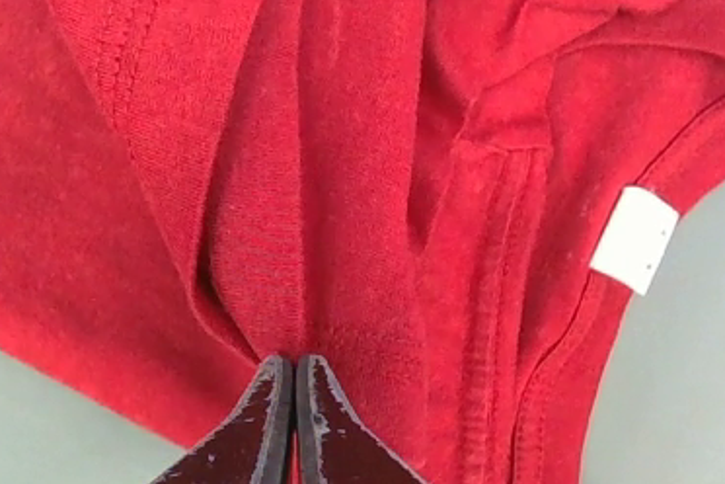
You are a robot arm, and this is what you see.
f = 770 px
1. From the image, estimate how long the small white neck label really is. Report lengths in mm. Reply in plain English.
Roughly 27 millimetres at its longest.
2. Quick one: depth of the cloth, in mm? Reply in plain English.
166 millimetres from the camera.
